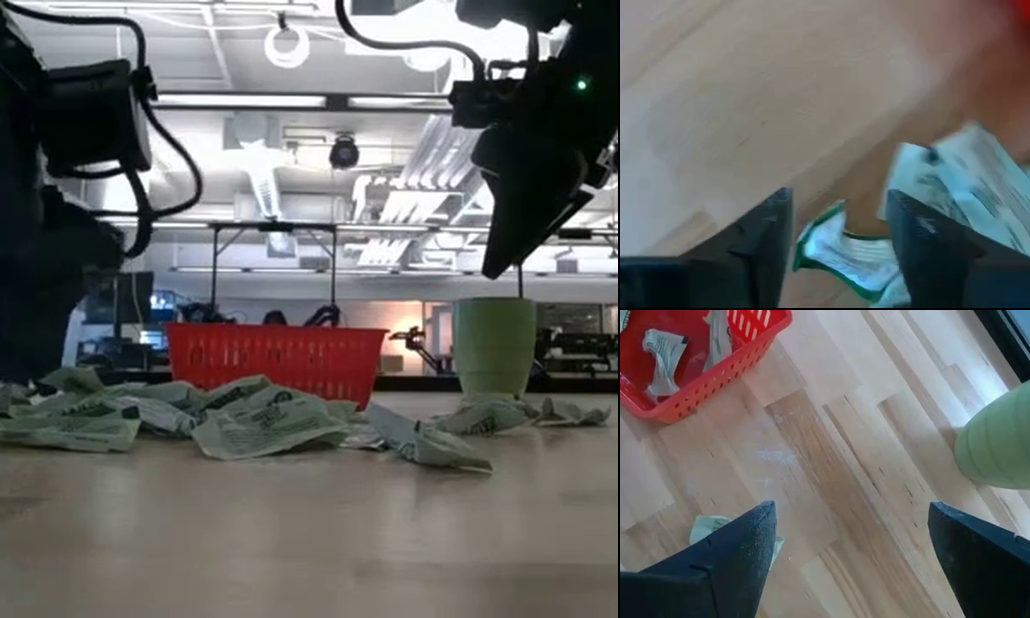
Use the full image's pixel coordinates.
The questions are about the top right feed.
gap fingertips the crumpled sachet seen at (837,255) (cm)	2.3
